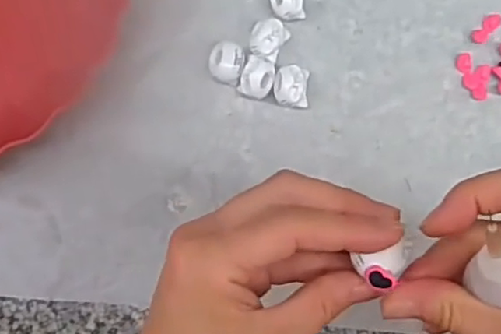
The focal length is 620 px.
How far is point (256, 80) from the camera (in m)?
0.39
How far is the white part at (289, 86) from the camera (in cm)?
39.6
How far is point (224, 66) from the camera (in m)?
0.39
